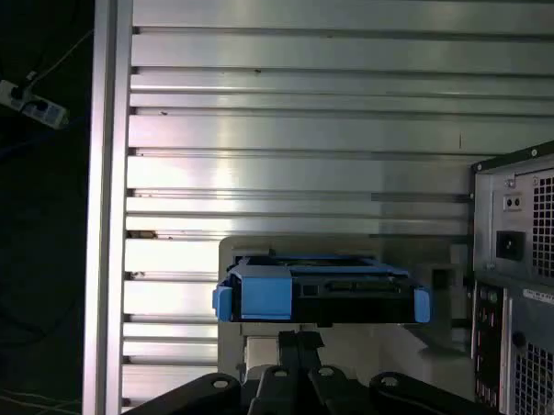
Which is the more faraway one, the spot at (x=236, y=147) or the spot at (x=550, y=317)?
The spot at (x=236, y=147) is deeper.
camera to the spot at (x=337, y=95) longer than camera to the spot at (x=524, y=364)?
Yes.
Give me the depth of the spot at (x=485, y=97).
About 359 mm from the camera.
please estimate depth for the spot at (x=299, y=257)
It's about 322 mm away.
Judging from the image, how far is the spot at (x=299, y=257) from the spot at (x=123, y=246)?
Around 170 mm, point to point.
